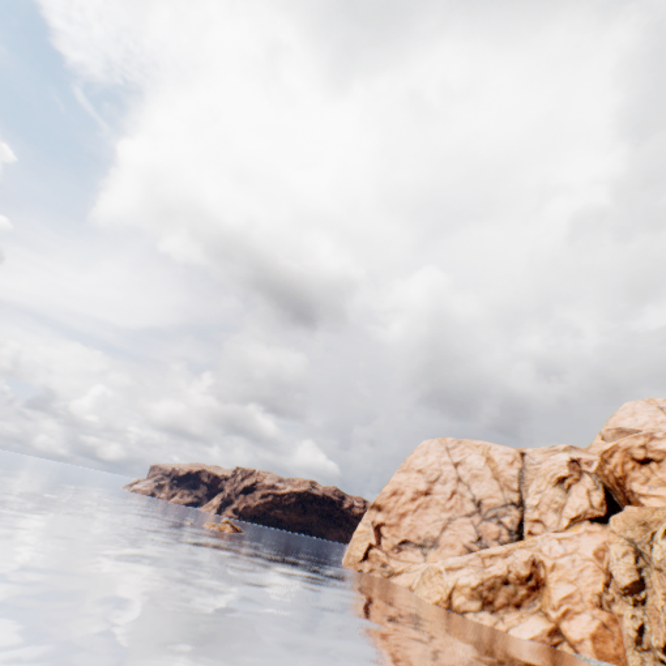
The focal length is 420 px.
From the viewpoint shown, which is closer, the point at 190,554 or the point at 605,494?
the point at 190,554

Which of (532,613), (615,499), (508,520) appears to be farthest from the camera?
(508,520)

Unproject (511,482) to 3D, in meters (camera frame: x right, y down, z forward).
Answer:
(31.67, 27.14, 73.84)

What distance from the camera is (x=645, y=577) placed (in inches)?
1383

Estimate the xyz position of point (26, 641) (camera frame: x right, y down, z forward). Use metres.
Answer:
(-13.11, 13.32, 17.12)

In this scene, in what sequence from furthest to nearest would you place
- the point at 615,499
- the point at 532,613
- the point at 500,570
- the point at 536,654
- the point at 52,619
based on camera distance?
the point at 615,499
the point at 500,570
the point at 532,613
the point at 536,654
the point at 52,619

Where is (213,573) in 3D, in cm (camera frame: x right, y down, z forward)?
(-1153, 2348, 3912)

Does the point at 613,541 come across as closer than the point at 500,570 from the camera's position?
Yes

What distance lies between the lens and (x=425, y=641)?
3143cm

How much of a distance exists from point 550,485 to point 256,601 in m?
47.9

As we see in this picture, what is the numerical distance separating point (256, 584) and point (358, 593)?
13254mm

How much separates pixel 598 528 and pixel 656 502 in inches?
302

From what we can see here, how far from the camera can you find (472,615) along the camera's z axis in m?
45.3

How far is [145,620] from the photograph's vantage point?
2271 cm

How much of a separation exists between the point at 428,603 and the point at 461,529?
25.6 meters

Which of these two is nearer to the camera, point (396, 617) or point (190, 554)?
point (396, 617)

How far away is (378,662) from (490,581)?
29.4 meters

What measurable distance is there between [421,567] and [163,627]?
5017cm

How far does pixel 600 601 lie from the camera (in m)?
42.5

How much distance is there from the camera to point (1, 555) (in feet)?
96.0

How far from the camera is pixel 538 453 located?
75.7 metres

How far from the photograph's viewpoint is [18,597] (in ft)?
72.2

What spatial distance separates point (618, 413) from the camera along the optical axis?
79557 mm
